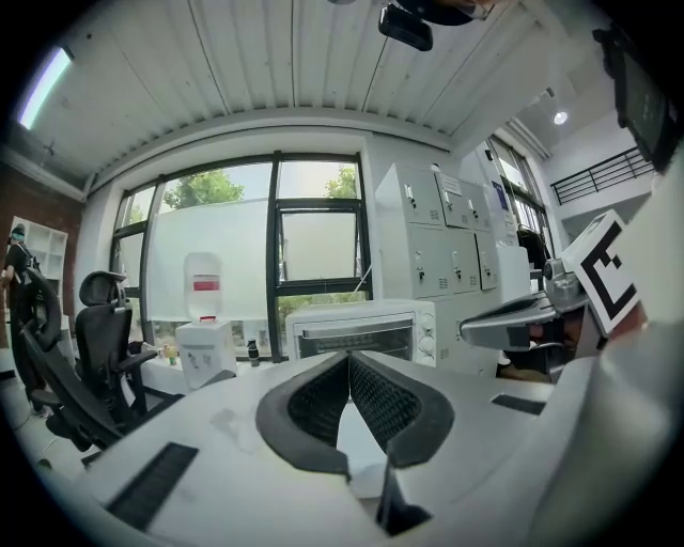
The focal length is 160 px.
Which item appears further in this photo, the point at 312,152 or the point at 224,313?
the point at 312,152

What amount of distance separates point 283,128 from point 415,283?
185.1 cm

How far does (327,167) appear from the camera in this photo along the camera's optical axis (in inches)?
64.33

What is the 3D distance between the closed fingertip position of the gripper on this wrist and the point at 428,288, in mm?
898

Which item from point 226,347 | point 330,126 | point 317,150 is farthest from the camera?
point 317,150

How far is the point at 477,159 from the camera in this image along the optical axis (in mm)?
1713

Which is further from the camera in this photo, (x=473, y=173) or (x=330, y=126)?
(x=473, y=173)

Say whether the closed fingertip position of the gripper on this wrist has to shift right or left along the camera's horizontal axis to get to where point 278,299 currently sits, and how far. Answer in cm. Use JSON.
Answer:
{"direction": "left", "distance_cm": 62.9}

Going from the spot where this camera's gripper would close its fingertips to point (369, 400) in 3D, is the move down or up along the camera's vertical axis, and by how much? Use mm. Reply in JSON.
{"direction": "down", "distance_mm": 18}

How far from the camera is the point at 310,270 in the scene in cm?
157.6

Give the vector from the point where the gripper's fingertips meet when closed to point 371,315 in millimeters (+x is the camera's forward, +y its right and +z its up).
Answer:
(298, 60, -57)

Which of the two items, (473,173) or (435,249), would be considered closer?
(435,249)

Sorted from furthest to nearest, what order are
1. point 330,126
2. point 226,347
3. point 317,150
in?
point 317,150 > point 330,126 > point 226,347

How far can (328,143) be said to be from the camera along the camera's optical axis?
1.463 meters

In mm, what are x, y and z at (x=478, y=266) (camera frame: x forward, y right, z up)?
(959, 945, 46)

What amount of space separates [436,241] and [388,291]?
0.482 metres

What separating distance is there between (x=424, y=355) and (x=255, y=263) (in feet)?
4.881

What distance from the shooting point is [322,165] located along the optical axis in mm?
1626

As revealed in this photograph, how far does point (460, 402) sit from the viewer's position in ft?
0.132

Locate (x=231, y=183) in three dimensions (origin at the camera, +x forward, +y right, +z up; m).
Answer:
(1.419, -1.244, 0.986)

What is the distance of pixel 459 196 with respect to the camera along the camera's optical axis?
0.989 m

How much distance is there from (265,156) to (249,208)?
0.666 m

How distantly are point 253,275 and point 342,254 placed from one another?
884mm

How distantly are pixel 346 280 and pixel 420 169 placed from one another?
1098 mm

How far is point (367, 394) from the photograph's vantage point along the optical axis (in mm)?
78

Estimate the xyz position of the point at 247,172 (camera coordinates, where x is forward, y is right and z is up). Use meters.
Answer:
(1.455, -1.078, 1.113)

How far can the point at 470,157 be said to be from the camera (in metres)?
1.685
